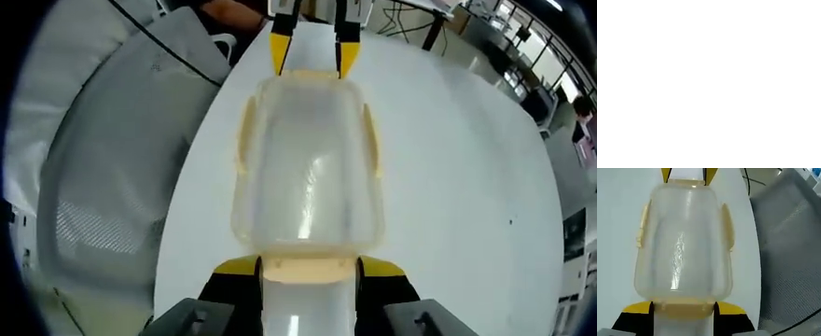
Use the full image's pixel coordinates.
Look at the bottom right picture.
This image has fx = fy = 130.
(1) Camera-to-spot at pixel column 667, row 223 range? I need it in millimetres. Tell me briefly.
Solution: Maybe 203 millimetres.
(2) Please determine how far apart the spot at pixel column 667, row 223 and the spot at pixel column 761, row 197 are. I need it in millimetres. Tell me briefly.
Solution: Straight line: 284 millimetres.
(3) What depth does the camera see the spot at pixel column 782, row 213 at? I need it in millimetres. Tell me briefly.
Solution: Depth: 275 millimetres.
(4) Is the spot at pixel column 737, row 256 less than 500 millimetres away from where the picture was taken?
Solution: yes
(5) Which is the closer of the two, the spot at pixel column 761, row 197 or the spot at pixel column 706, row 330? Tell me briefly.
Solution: Going with the spot at pixel column 706, row 330.
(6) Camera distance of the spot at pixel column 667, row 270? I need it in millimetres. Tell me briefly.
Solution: Depth: 181 millimetres.
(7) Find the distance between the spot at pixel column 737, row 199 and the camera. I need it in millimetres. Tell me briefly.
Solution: Depth: 335 millimetres.
